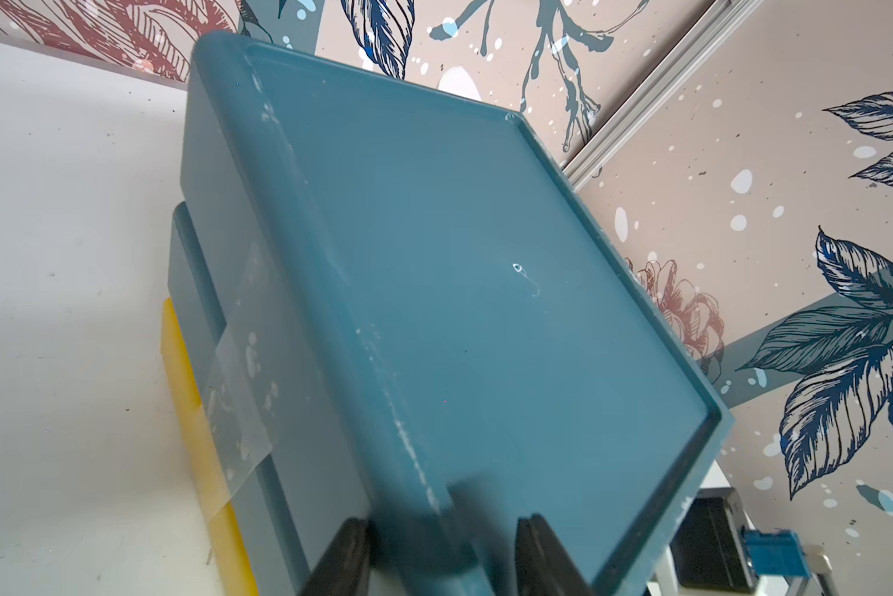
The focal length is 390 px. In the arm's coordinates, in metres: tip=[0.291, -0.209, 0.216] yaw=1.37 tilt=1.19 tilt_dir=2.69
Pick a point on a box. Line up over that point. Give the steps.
Box: pixel (498, 270)
Spot straight below the gripper: (445, 532)
Offset right in the image ≈ 0.025 m
Offset up in the image ≈ 0.092 m
Image right, in the arm's axes = (cos(yaw), sin(yaw)) = (cos(1.37), sin(1.37)) = (0.199, 0.980)
Image up, in the arm's axes = (-sin(yaw), cos(yaw)) = (-0.980, 0.199)
Move = offset right · image right + offset up · image up = 0.025 · (0.199, 0.980) + 0.092 · (-0.980, 0.199) = (-0.085, 0.043) m
New position = tip + move = (0.291, -0.209) + (-0.085, 0.043) = (0.206, -0.166) m
Distance to move = √((-0.085)² + 0.043²) = 0.095 m
Lined up already (within 0.02 m)? 0.095 ≥ 0.02, so no
